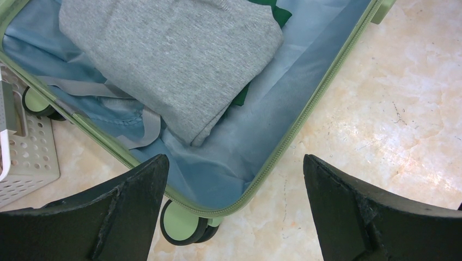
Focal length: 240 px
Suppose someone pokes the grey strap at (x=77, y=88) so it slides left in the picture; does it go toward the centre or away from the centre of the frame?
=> Away from the centre.
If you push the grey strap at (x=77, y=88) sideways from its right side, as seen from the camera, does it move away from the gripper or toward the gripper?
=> Away from the gripper.
